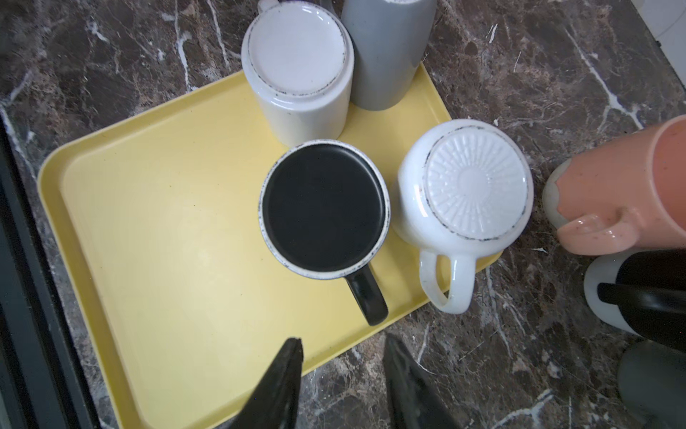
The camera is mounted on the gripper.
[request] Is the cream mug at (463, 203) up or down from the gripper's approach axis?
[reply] Up.
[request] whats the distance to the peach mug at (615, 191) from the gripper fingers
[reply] About 0.240 m.
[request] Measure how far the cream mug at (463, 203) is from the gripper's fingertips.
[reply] About 0.117 m.
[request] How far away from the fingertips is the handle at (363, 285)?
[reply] About 0.060 m.
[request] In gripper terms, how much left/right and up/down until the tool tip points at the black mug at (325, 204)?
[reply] Left: 0.009 m, up: 0.025 m.
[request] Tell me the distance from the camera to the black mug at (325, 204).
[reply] About 0.146 m.
